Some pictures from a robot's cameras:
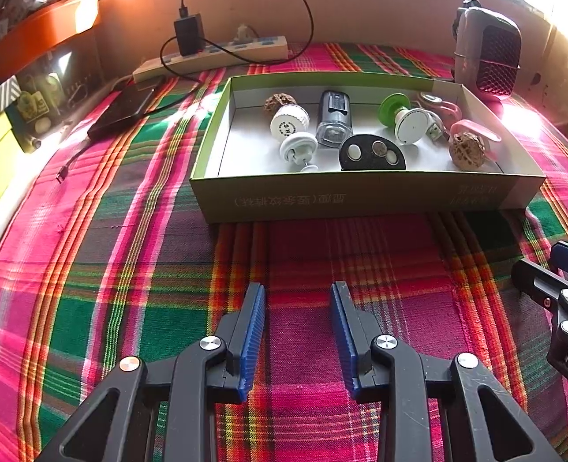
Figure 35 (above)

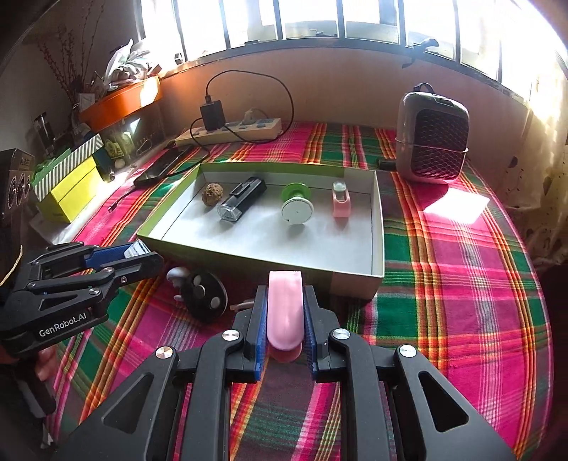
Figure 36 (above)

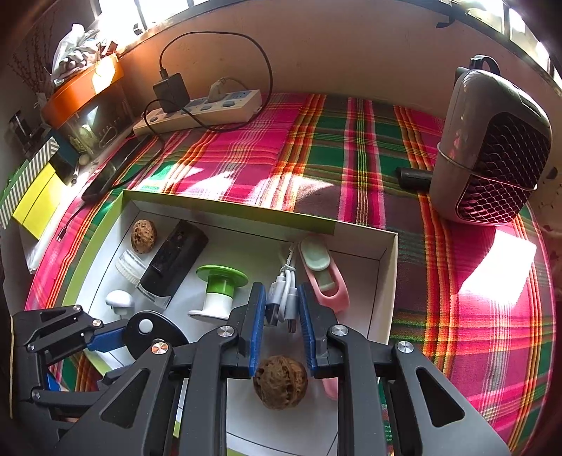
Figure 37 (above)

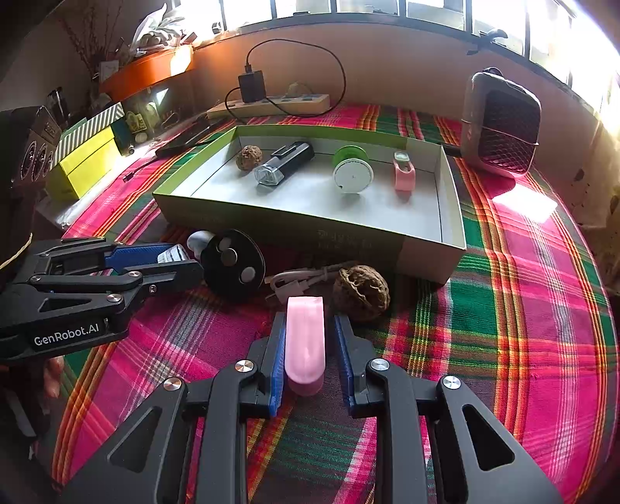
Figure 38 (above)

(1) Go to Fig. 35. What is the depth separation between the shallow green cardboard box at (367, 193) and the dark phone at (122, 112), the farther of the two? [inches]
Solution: 4.6 inches
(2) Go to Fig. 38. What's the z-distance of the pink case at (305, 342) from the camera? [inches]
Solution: 4.0 inches
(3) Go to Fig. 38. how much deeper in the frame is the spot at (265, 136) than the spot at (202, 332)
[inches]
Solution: 4.9 inches
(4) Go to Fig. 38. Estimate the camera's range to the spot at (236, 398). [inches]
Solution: 2.4 inches
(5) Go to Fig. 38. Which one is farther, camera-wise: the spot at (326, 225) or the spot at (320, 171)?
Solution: the spot at (320, 171)
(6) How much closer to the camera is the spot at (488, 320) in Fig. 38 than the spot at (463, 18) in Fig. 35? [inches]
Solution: 3.2 inches
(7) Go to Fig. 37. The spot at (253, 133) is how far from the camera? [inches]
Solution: 10.0 inches
